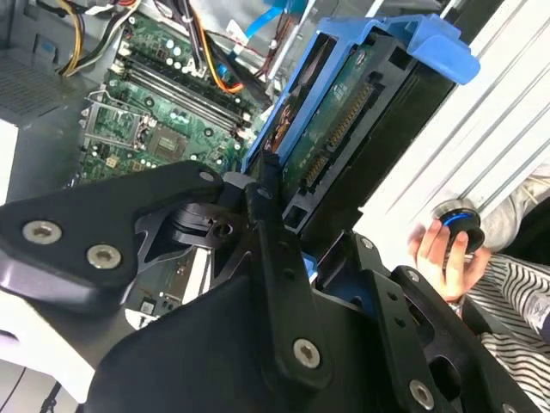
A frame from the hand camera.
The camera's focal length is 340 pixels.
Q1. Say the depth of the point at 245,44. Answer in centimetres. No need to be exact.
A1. 32 centimetres.

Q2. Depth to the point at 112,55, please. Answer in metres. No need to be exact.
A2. 0.37 metres.

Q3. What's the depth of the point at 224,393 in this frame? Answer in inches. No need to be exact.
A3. 2 inches.

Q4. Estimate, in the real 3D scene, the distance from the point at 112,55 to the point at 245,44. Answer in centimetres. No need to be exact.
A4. 16 centimetres.

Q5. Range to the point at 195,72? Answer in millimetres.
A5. 356 millimetres.

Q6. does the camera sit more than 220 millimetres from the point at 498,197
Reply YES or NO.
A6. YES.

